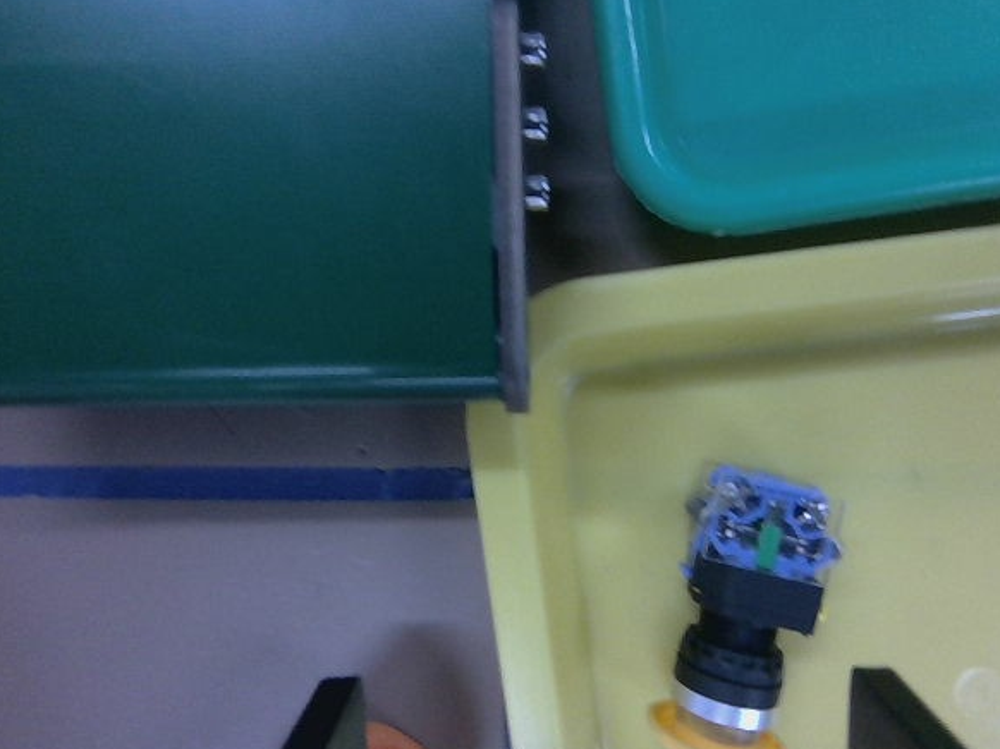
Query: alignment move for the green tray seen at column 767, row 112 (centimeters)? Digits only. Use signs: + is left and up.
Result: -5.0, 13.1
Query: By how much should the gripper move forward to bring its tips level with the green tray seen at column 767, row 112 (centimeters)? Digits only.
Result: 7.7
